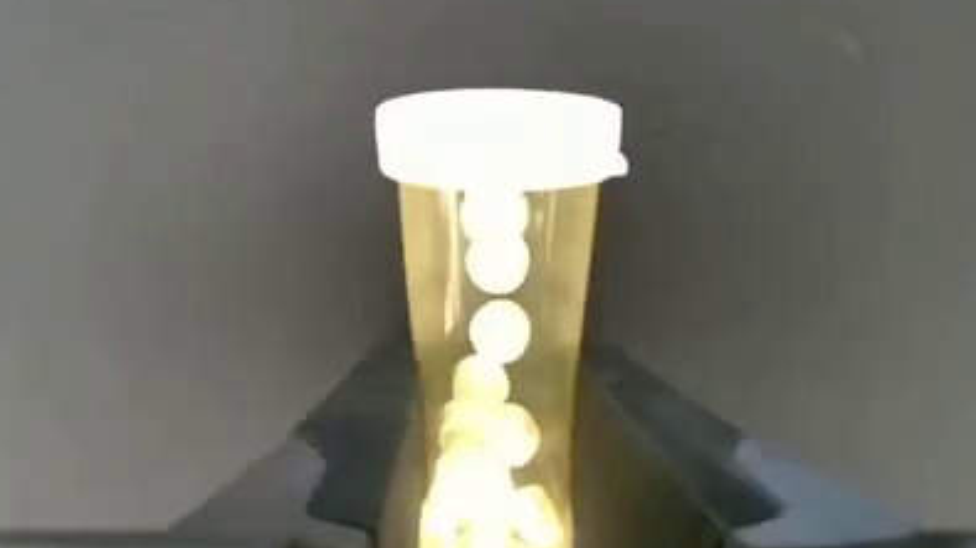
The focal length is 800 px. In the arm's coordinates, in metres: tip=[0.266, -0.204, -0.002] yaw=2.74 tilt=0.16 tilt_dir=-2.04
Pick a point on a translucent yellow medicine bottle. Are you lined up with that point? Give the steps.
Translucent yellow medicine bottle: at (492, 415)
Spot straight below the gripper: (485, 378)
Offset right in the image ≈ -0.001 m
Offset up in the image ≈ 0.003 m
Image right, in the arm's axes = (cos(yaw), sin(yaw)) = (cos(2.74), sin(2.74)) = (-0.920, 0.391)
Image up, in the arm's axes = (-sin(yaw), cos(yaw)) = (-0.391, -0.920)
Move = offset right × image right + offset up × image up = -0.001 × (-0.920, 0.391) + 0.003 × (-0.391, -0.920) = (0.000, -0.003) m
New position = tip + move = (0.266, -0.204) + (0.000, -0.003) = (0.266, -0.207) m
Length of the move = √(0.000² + (-0.003)²) = 0.003 m
Lined up (within 0.02 m)? 0.003 < 0.02, so yes
